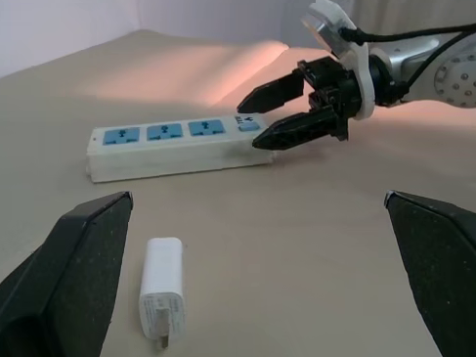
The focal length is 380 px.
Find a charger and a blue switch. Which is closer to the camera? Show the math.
Charger: pixel (161, 302), depth ~ 21.1 cm
Blue switch: pixel (125, 135), depth ~ 38.0 cm
Compare the depths: 21.1 < 38.0
Answer: charger
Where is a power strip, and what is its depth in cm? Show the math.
Location: (140, 151)
Endpoints: (87, 156), (252, 139)
Span in pixels = sqrt((252 - 87)**2 + (156 - 139)**2) = 166 px
Physical span ~ 15.7 cm
Depth = focal length * physical span / span in pixels = 380 * 15.7 / 166 = 35.9 cm
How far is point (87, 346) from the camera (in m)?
0.07
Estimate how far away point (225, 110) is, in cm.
51.6
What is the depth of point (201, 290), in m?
0.25
